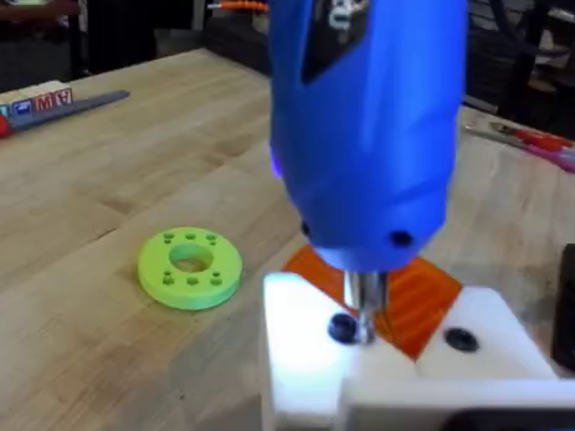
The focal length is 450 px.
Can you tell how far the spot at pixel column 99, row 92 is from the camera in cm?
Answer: Around 65.7 cm.
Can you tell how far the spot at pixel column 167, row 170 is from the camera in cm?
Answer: Around 52.0 cm.
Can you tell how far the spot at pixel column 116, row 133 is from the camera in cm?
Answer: Around 56.8 cm.
